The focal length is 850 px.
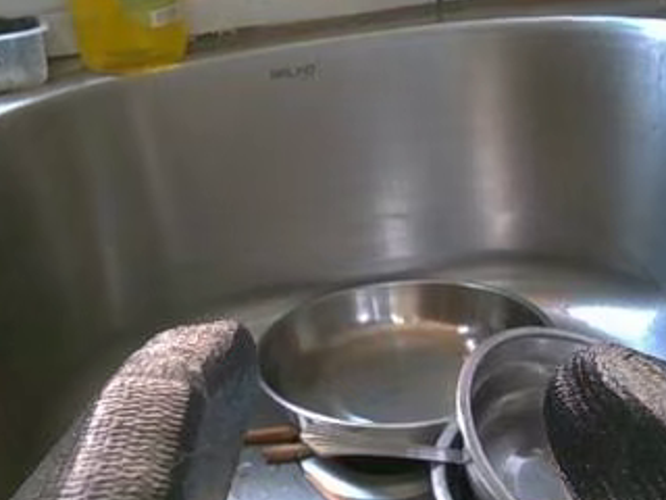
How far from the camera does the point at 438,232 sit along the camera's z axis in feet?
1.964

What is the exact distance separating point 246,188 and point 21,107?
6.00 inches

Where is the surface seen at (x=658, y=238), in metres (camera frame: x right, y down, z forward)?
(0.202, -0.007, 0.522)

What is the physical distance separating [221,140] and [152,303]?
0.381ft

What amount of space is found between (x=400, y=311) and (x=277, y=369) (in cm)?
9.9

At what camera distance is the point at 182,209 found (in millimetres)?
563

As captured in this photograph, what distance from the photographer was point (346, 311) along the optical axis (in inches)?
22.65

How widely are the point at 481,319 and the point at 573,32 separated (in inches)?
7.53

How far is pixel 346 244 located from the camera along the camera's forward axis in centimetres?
60.2

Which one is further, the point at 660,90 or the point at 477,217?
the point at 477,217

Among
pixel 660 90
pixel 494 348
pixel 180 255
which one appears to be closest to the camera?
pixel 494 348

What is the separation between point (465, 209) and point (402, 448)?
20.1 cm

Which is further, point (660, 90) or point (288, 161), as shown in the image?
point (288, 161)

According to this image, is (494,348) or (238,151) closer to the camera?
(494,348)

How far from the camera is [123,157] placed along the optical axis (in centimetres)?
53.5

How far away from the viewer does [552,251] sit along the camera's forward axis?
57.8 centimetres

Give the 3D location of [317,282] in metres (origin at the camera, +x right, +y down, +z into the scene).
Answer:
(-0.011, 0.023, 0.606)

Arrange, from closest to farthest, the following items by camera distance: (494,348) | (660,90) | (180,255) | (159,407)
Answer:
(159,407) < (494,348) < (660,90) < (180,255)

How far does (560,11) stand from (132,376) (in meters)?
0.533

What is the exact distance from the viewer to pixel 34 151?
1.615 feet

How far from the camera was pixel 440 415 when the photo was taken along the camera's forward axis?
0.501 m

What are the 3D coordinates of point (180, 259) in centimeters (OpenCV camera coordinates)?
(-10.2, 0.6, 56.9)

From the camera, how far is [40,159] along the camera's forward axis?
49.5 centimetres
